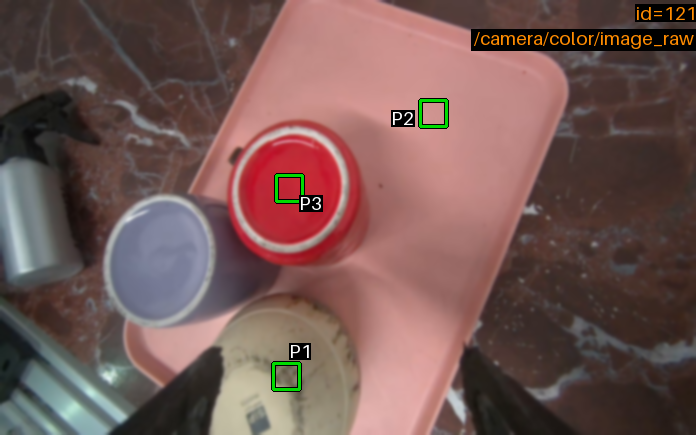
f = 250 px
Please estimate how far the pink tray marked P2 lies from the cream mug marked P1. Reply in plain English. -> The straight-line distance between the pink tray marked P2 and the cream mug marked P1 is 22.2cm.
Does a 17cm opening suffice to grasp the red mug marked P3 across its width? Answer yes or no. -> yes
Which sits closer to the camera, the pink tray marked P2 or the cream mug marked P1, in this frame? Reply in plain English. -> Of the pink tray marked P2 and the cream mug marked P1, the shallower in depth is the cream mug.
